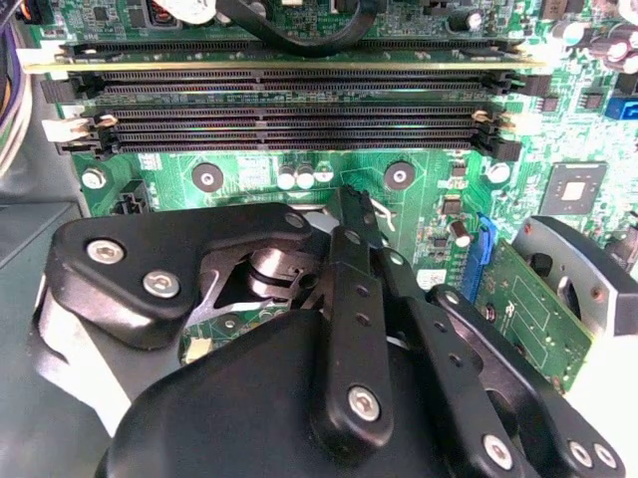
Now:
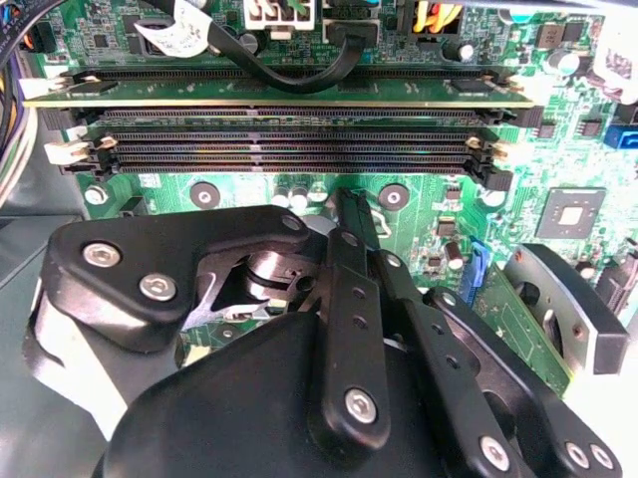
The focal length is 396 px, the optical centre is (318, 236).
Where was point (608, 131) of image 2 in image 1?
[609, 104]
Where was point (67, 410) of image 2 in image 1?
[64, 407]
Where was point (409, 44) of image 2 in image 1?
[415, 16]
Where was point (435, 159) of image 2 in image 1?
[442, 134]
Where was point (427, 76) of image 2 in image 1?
[434, 47]
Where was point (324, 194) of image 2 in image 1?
[330, 174]
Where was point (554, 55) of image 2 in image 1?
[558, 26]
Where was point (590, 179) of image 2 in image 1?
[591, 153]
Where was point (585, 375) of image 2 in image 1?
[606, 337]
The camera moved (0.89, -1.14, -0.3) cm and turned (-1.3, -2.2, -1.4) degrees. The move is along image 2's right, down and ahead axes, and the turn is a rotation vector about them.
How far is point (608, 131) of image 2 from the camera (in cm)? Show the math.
Match in image 1: (609, 104)
Lens distortion: small
With the camera's turn undone = (609, 104) rotated by (1.3, 2.2, 1.4) degrees = (639, 97)
Disparity in y = 97 - 131 = -34 px
Pixels from centre = 97 - 236 = -139 px
Depth = (focal length × move down - pixels from centre × move ahead) / disparity = (396 × (-1.14) - (-139) × (-0.3)) / (-34) = (-451.44 - 41.7) / (-34) = -493.14 / (-34) = 14.5 cm
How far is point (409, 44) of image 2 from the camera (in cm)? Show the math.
Match in image 1: (415, 16)
Lens distortion: small
With the camera's turn undone = (415, 16) rotated by (1.3, 2.2, 1.4) degrees = (438, 4)
Disparity in y = 4 - 44 = -40 px
Pixels from centre = 4 - 236 = -232 px
Depth = (focal length × move down - pixels from centre × move ahead) / disparity = (396 × (-1.14) - (-232) × (-0.3)) / (-40) = (-451.44 - 69.6) / (-40) = -521.04 / (-40) = 13.0 cm
